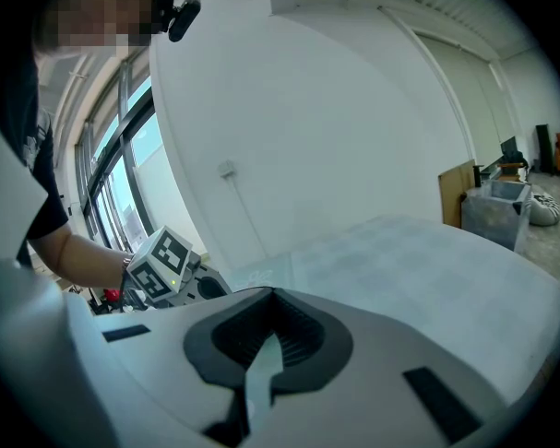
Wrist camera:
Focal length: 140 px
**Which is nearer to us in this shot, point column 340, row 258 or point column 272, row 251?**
The nearer to the camera, of point column 340, row 258 and point column 272, row 251, is point column 340, row 258.

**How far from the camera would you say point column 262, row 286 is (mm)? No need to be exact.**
In camera coordinates, point column 262, row 286 has a depth of 392 millimetres.

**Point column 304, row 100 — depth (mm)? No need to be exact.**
The distance from the camera to point column 304, row 100 is 617 millimetres.

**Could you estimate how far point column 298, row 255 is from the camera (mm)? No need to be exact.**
The camera's distance to point column 298, row 255 comes out to 489 millimetres.

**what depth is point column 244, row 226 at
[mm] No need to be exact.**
From the lens, point column 244, row 226 is about 829 millimetres away.

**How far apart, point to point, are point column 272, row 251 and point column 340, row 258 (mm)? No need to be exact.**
The straight-line distance between point column 272, row 251 and point column 340, row 258 is 537 millimetres.

